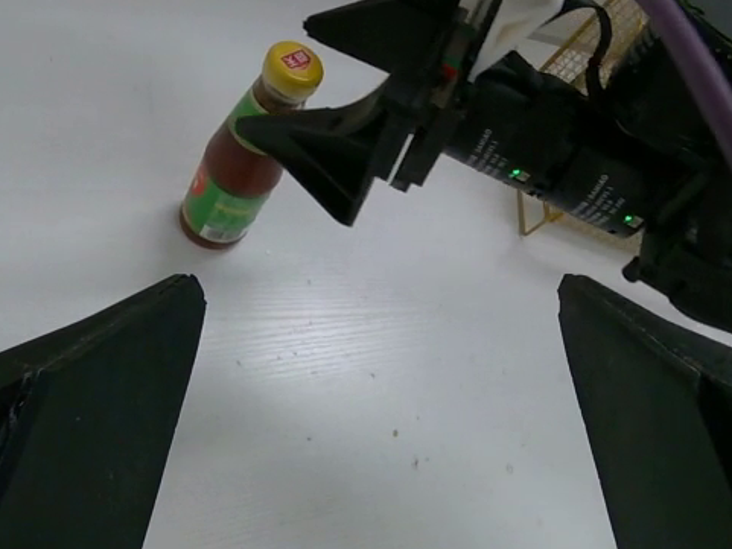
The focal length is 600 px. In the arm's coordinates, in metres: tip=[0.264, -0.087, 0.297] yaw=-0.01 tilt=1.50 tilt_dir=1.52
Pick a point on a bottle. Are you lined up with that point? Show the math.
Bottle: pixel (235, 181)
Spot straight below the gripper: (167, 485)
Offset right in the picture ~ -0.009 m (as if seen from straight overhead; perspective puts the point's pixel right of the landing spot)
Offset up in the picture ~ 0.167 m
Picture right, in the arm's axes = (cos(yaw), sin(yaw)) = (cos(-0.01), sin(-0.01)) = (1.000, -0.010)
Picture up, in the arm's axes = (-sin(yaw), cos(yaw)) = (0.010, 1.000)
Move = offset right * picture right + offset up * picture up = -0.009 * (1.000, -0.010) + 0.167 * (0.010, 1.000) = (-0.007, 0.167) m
Goal = tip + move = (0.264, -0.087) + (-0.007, 0.167) = (0.257, 0.080) m
Length of the move = sqrt((-0.007)**2 + 0.167**2) = 0.167 m
Lined up (within 0.02 m)? 0.167 >= 0.02, so no
